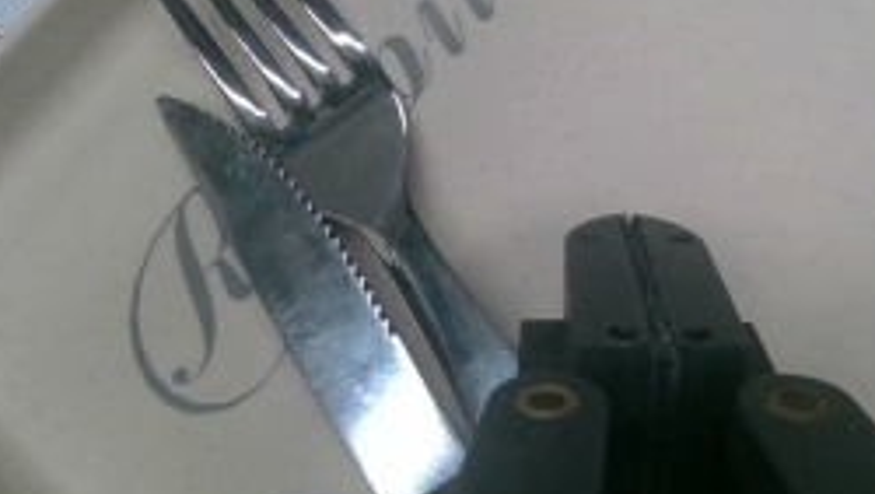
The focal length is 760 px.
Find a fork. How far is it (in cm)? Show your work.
Position in the image: (341, 145)
Endpoints: (286, 167), (391, 86)
Apparent size = sqrt((391 - 286)**2 + (167 - 86)**2) = 133 px
True size ~ 2.2 cm
Distance = focal length * true size / apparent size = 760 * 2.2 / 133 = 12.6 cm
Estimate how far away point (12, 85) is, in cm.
12.5
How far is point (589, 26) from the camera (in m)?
0.126
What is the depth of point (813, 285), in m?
0.114
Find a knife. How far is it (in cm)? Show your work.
Position in the image: (351, 355)
Endpoints: (272, 310), (353, 261)
Apparent size = sqrt((353 - 272)**2 + (310 - 261)**2) = 95 px
True size ~ 1.5 cm
Distance = focal length * true size / apparent size = 760 * 1.5 / 95 = 12.0 cm
